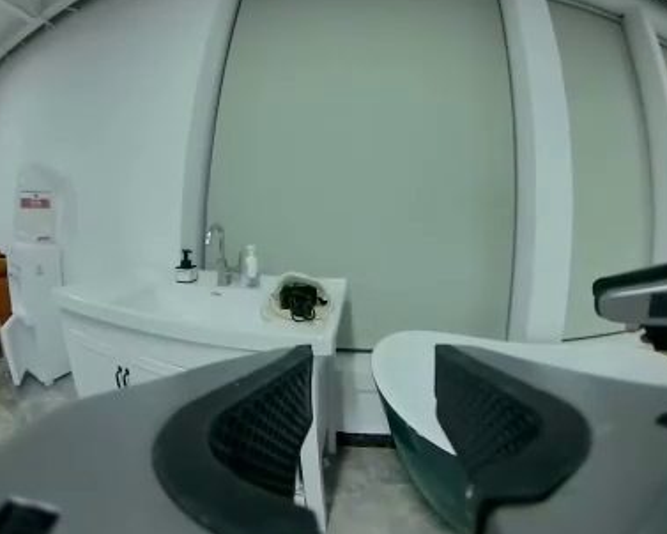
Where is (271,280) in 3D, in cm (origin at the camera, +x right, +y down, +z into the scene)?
(-27.1, 6.1, 119.0)

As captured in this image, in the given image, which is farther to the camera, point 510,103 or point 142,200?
point 142,200

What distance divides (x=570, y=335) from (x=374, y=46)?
77.24 inches

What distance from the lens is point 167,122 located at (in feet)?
3.822

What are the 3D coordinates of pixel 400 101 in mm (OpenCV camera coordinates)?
(314, -812, 1118)

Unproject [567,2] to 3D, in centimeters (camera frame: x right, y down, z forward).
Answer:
(145.5, -166.0, 76.6)

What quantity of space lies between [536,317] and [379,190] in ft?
3.165

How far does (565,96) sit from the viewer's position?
82.1 cm

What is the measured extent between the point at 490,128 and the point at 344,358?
4.481 ft

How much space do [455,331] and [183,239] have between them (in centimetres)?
140.9

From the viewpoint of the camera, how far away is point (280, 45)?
116.9 centimetres

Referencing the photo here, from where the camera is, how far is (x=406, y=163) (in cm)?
116.4

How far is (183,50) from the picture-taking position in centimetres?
109.5

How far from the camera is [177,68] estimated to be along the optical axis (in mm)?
1114

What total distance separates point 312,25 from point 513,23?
1.138 metres

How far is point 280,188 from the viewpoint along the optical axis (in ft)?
4.213

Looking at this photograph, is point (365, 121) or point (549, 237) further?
point (365, 121)

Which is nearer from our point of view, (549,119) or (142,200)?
(549,119)

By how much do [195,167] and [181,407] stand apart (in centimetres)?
146.0

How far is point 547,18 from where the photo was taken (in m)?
0.743

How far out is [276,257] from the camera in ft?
4.395
